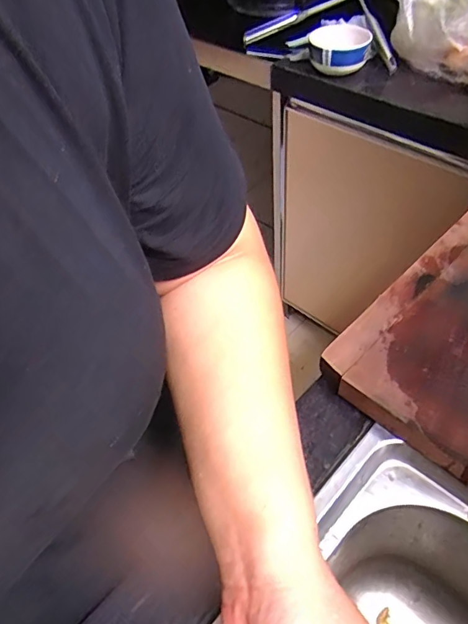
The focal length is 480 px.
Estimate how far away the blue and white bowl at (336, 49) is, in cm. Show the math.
Opposite edges: (308, 48), (371, 48)
Actual size ≈ 11.2 cm
Size in pixels = 371 − 308 = 63 px
Depth = focal length × actual size / size in pixels = 480 × 11.2 / 63 = 85.3 cm
